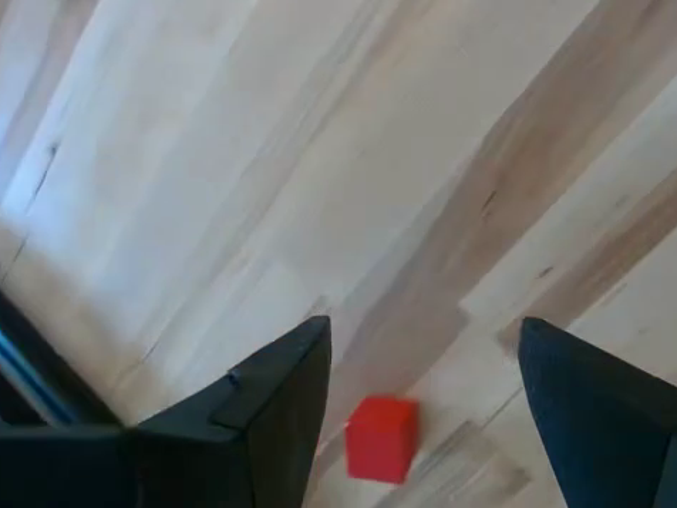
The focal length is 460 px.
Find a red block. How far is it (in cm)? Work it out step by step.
Position in the image: (380, 429)
Endpoints: (374, 480), (387, 397)
Span in pixels = √((387 - 374)² + (480 - 397)²) = 84 px
True span ≈ 3.9 cm
Depth = focal length · true span / span in pixels = 460 · 3.9 / 84 = 21.4 cm
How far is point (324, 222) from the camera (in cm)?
23.1
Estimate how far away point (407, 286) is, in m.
0.224
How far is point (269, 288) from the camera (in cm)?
24.9
